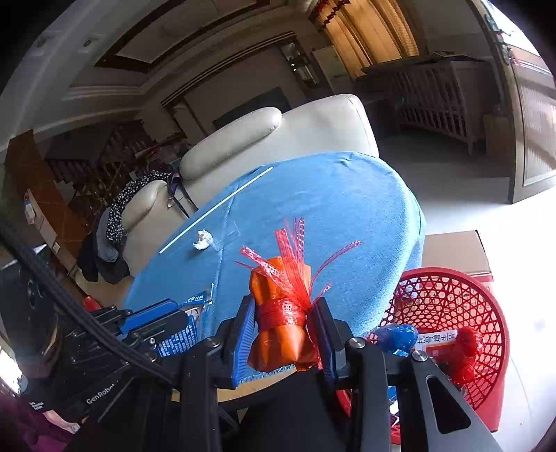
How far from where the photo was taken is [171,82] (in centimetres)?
331.1

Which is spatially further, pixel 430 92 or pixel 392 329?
pixel 430 92

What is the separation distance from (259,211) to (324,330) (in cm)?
49.7

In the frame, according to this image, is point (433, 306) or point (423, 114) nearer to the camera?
point (433, 306)

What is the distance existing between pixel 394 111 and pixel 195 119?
13.472 ft

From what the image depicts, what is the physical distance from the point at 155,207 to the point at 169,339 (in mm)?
1051

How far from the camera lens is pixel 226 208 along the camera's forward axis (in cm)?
71.9

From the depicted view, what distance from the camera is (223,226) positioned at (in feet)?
1.981

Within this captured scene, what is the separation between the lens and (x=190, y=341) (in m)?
0.168

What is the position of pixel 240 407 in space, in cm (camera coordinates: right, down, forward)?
(-4.8, 18.8, 19.3)

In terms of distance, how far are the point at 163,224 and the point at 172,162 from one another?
2.782 m

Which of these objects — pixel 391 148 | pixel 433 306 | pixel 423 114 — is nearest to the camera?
pixel 433 306

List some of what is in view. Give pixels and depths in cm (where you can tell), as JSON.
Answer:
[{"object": "basket", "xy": [479, 313]}, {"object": "cardboard box", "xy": [455, 250], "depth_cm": 36.9}]

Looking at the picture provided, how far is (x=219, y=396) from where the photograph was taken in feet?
0.695

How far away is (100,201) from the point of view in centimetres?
224.4

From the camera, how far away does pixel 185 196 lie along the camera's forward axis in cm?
96.0

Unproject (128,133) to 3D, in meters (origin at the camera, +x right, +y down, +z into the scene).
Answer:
(-3.312, -2.408, 3.260)

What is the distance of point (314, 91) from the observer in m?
3.812
